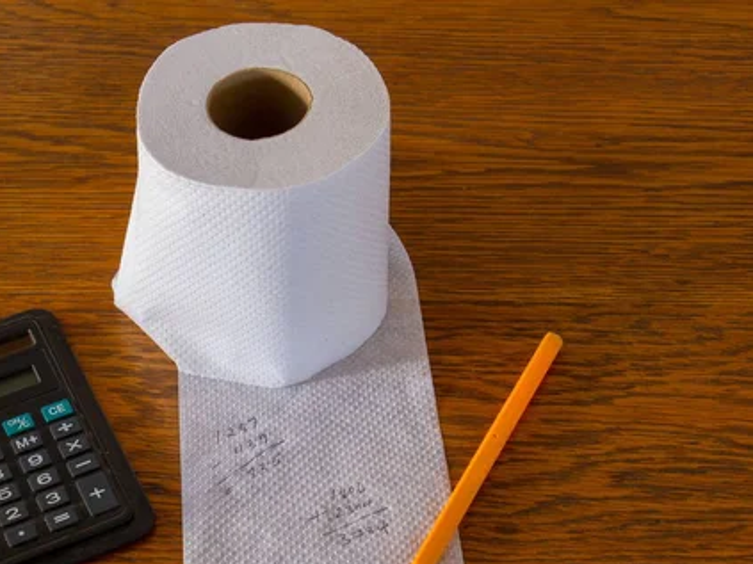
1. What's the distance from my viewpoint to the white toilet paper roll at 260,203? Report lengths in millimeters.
634 millimeters from the camera.
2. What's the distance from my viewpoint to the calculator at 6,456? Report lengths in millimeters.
673 millimeters from the camera.
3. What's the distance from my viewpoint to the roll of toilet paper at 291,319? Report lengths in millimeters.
685 millimeters from the camera.
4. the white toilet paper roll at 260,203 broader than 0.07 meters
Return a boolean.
True
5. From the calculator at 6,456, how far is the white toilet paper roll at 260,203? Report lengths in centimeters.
About 14.2 centimeters.
